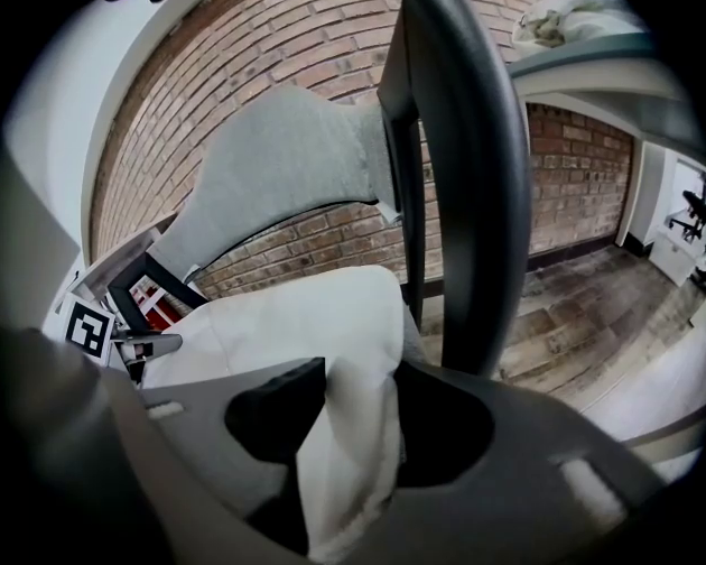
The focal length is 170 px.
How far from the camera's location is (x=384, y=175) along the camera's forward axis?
0.146 m

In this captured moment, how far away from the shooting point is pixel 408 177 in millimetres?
117

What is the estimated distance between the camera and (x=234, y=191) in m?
0.289

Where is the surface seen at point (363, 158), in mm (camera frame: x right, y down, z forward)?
(12, -144, 170)

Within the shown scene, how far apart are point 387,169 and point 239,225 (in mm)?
341

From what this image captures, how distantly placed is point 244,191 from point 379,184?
295 millimetres

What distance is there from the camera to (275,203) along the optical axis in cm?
30.9

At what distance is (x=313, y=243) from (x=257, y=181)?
32.0 cm

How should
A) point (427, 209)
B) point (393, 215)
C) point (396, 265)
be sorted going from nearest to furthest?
point (393, 215)
point (427, 209)
point (396, 265)

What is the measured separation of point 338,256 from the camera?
0.622 meters

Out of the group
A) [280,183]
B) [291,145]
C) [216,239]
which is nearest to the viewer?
[291,145]

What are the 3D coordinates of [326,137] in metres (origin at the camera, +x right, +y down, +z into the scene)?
(-0.039, -0.213, 0.201)

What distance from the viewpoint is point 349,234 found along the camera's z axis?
0.563 metres

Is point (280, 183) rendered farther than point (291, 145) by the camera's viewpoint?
Yes

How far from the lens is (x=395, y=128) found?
0.087 metres

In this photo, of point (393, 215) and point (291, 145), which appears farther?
point (291, 145)

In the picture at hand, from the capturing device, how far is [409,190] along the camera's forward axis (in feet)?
0.407

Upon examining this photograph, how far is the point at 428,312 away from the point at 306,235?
1.905ft

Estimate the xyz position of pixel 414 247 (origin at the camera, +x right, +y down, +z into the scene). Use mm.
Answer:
(64, -37, 169)

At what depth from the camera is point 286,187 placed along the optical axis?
286 mm

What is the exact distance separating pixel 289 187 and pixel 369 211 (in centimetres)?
28.4

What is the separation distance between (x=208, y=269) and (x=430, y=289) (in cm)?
106.2

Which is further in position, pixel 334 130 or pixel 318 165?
pixel 318 165
